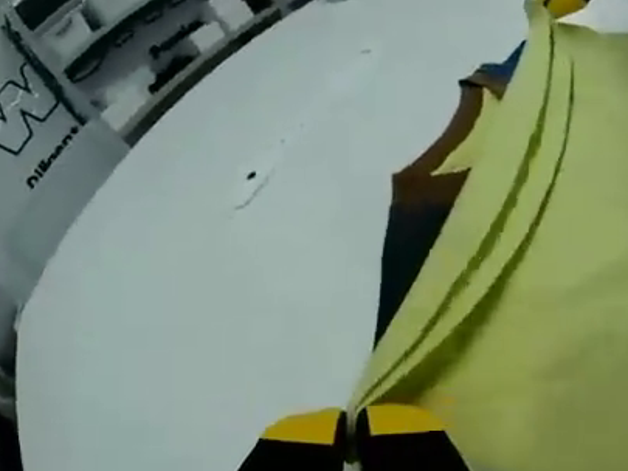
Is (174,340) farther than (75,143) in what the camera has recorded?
No

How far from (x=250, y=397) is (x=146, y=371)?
0.105 meters

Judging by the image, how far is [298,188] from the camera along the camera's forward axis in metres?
0.245

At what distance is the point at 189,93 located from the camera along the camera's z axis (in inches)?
29.32

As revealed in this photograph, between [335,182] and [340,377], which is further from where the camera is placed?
[335,182]

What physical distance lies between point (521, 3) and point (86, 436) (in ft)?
2.315

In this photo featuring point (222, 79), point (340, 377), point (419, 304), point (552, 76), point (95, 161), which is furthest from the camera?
point (95, 161)

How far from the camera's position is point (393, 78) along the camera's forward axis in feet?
0.945

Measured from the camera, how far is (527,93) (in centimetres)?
16.3

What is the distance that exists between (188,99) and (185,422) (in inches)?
28.29

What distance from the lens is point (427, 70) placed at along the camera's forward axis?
271 millimetres

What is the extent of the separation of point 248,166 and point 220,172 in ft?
0.138

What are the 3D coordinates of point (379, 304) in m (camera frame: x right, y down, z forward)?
(0.030, 0.032, 0.150)

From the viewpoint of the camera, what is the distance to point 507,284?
11.5 cm

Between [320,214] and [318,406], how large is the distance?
0.395ft

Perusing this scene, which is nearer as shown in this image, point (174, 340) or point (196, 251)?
point (174, 340)

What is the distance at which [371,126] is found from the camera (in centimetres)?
25.0

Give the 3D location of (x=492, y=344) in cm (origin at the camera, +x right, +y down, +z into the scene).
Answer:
(6.6, 4.0, 10.5)

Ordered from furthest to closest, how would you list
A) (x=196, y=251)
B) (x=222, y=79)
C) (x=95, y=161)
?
(x=95, y=161), (x=222, y=79), (x=196, y=251)

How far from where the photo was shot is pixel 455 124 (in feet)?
0.660

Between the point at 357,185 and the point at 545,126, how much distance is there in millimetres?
125

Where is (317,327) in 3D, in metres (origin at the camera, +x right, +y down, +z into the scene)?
(0.001, 0.047, 0.163)

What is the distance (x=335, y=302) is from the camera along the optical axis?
16.8 cm
